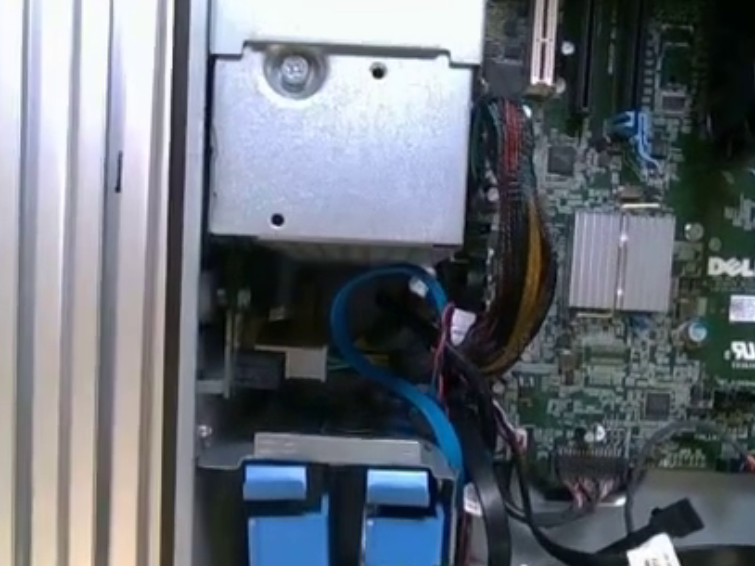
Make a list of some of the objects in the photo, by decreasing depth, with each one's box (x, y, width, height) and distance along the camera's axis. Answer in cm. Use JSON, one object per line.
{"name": "black cable", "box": [623, 421, 126, 112], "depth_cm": 33.0}
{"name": "black cable", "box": [501, 458, 78, 71], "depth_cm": 32.6}
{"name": "silver heatsink", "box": [568, 210, 107, 104], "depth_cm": 31.4}
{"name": "blue cable", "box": [610, 109, 50, 62], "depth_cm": 30.3}
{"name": "multicolored wire bundle", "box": [460, 98, 98, 279], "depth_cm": 24.7}
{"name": "blue cable", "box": [330, 265, 134, 223], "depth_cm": 23.7}

